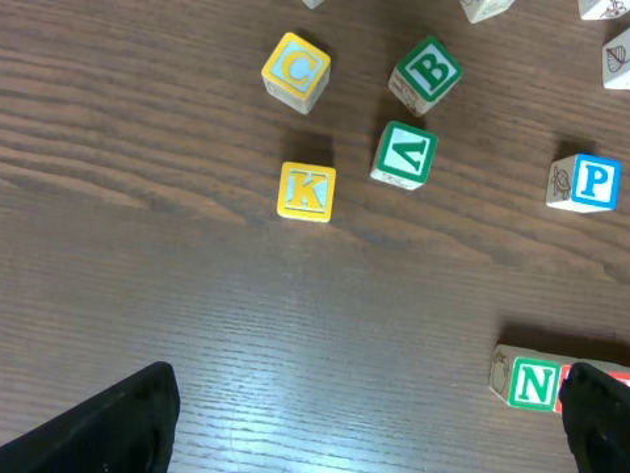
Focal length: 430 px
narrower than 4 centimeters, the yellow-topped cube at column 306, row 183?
yep
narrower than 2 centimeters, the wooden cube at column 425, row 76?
nope
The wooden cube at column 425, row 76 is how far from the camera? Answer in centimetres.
24.8 centimeters
